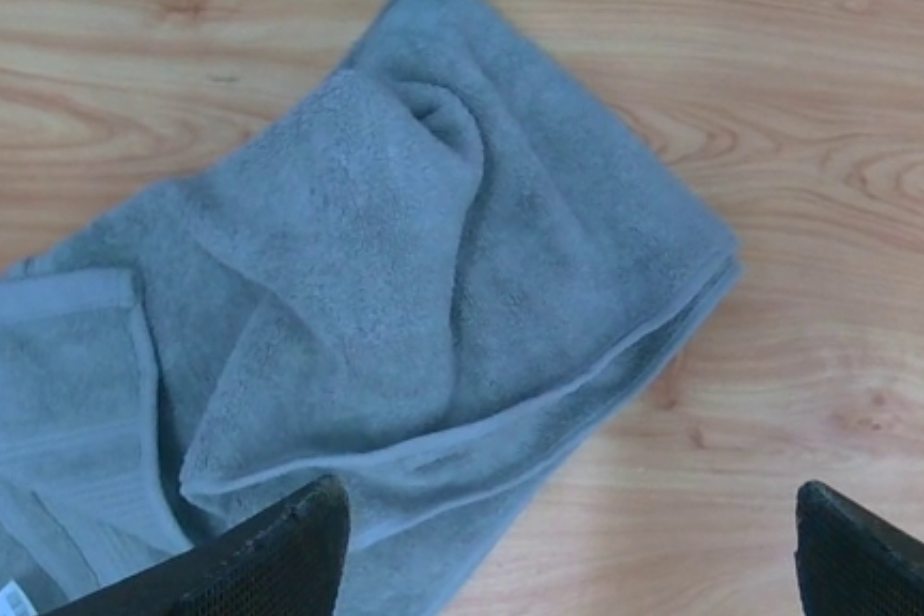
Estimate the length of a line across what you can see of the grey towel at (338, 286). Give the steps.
Physical size ≈ 31.6 cm
Endpoints: (29, 597), (556, 69)
Apparent size = √((556 − 29)² + (597 − 69)²) = 746 px
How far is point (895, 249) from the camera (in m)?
0.348
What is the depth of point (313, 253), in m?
0.283
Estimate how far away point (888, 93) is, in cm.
34.4
